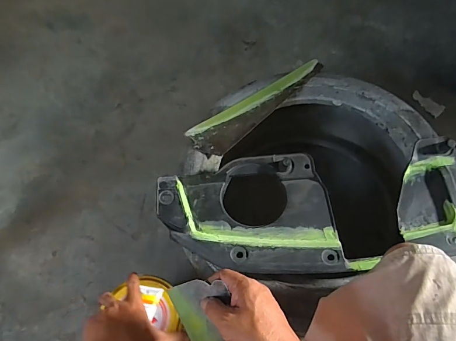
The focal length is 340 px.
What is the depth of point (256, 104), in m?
0.716
